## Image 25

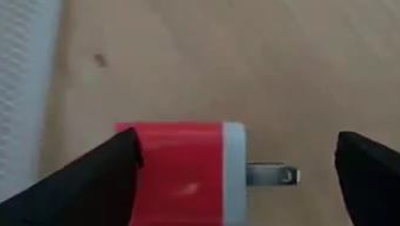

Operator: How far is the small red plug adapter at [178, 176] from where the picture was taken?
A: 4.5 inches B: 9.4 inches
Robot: A
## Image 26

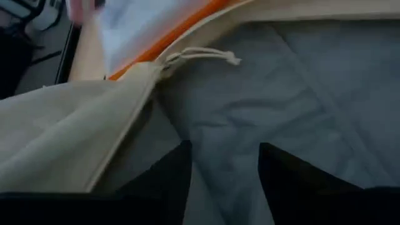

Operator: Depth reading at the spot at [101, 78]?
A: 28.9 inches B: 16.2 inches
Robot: B
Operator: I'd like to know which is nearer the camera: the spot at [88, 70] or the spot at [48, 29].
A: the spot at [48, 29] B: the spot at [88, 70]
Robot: B
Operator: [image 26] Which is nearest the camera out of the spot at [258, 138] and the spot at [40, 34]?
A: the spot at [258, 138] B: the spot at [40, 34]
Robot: A
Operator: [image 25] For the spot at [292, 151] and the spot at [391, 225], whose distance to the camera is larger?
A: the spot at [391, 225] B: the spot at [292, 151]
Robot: B
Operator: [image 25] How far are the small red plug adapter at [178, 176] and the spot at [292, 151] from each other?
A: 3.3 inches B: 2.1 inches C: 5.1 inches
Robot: B
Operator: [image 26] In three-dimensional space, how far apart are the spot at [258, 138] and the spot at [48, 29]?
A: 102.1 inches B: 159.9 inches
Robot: B
